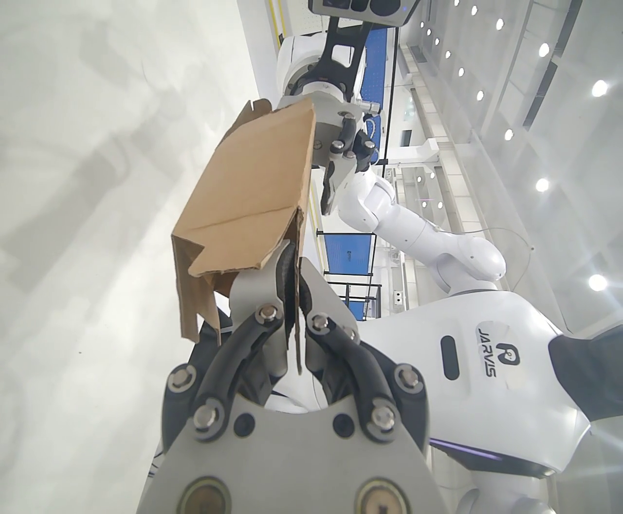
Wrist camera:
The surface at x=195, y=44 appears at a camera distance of 32.6 centimetres.
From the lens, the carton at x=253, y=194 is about 10.5 centimetres away.
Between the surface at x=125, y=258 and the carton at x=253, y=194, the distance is 21.9 centimetres.
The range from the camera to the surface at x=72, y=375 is 19.3 centimetres.
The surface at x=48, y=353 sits 17.5 centimetres from the camera.
